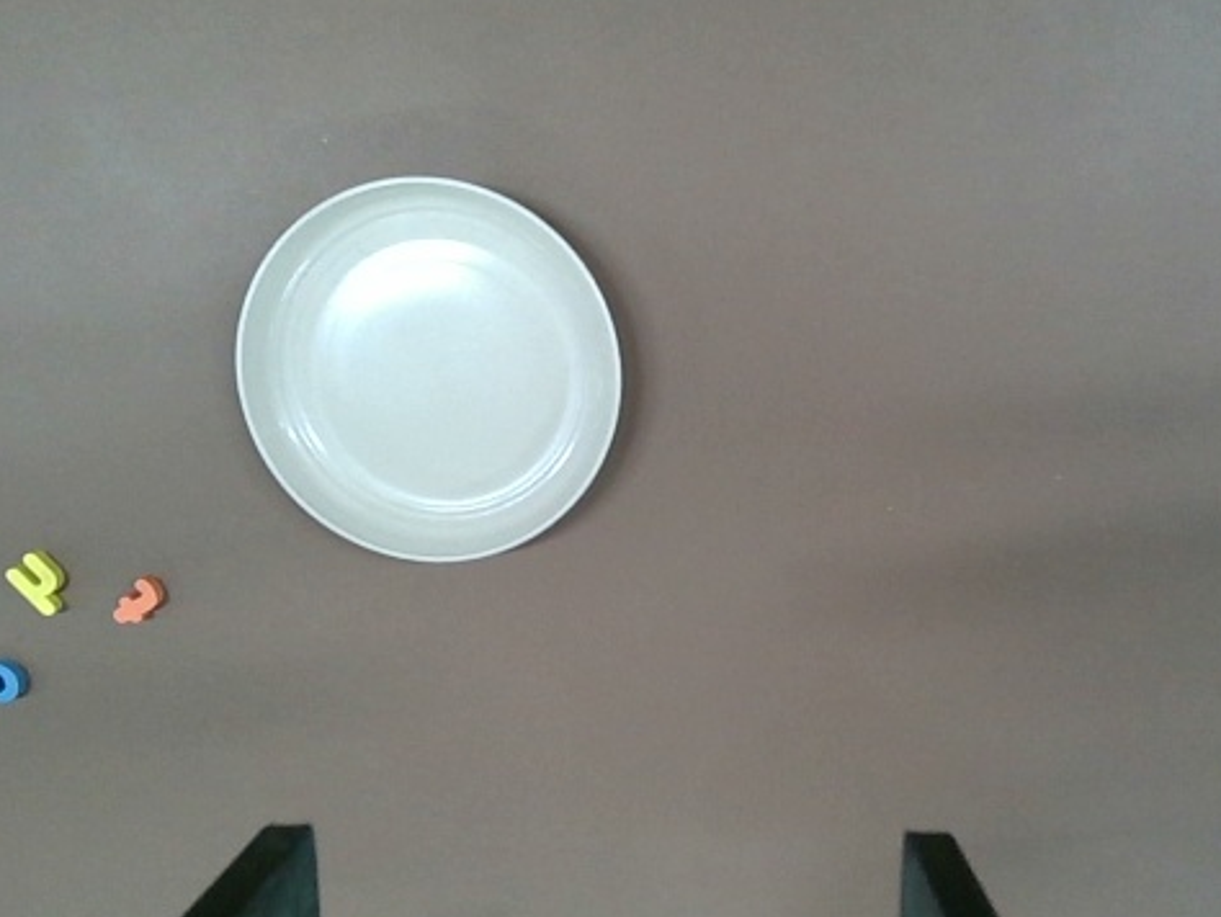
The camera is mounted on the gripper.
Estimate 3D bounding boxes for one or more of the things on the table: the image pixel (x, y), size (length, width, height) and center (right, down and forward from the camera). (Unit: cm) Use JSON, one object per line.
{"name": "white plate", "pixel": [428, 369], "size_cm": [19.5, 19.3, 2.0], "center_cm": [-9.3, -4.3, 53.6]}

